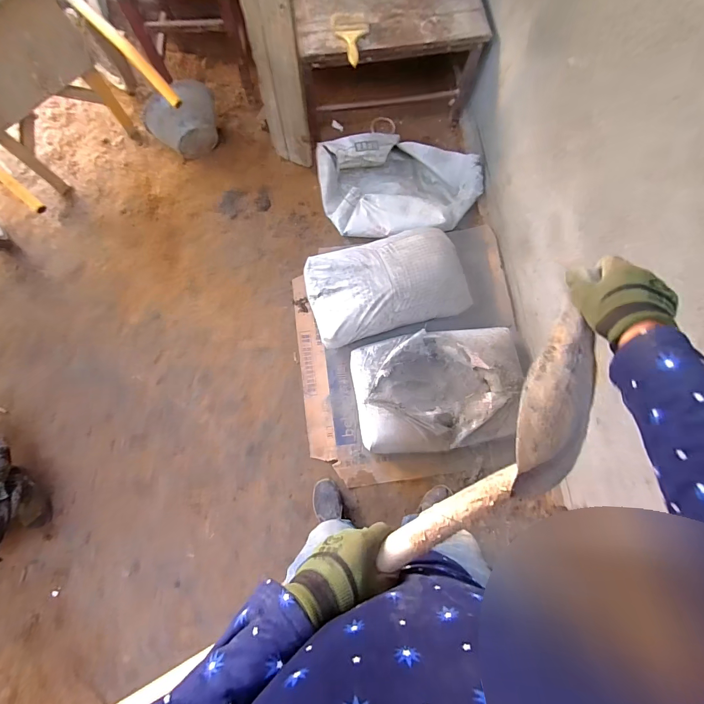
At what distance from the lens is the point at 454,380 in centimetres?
144.8

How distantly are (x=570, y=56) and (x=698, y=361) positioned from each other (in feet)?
3.807

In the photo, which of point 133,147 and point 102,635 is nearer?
point 102,635

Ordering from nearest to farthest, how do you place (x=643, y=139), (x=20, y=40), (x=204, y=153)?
(x=643, y=139)
(x=20, y=40)
(x=204, y=153)

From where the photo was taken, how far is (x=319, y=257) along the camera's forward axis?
1.433 metres

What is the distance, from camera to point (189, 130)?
163.0 cm

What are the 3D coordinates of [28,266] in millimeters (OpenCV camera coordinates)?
(-1519, -400, 1658)

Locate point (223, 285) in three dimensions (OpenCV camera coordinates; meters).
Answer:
(-0.585, -0.304, 1.606)

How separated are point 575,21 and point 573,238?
0.604m

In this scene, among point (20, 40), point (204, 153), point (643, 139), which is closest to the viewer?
point (643, 139)

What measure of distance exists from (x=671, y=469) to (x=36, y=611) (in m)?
2.014

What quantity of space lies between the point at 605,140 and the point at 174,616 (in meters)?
2.078

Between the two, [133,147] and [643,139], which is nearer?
[643,139]

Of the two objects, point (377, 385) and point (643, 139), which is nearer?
point (643, 139)

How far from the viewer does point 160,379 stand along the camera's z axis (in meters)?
1.532

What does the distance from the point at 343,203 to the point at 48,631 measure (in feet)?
6.896

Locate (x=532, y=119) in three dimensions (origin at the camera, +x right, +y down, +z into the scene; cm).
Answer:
(64.8, -83.4, 126.6)

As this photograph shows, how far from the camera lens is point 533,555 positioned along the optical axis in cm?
135.6

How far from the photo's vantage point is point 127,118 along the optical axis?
69.58 inches

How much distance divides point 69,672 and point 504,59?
289.9cm

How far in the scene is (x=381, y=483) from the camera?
4.615ft

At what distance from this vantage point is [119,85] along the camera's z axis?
1.891 meters

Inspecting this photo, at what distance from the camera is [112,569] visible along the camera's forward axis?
1372 millimetres
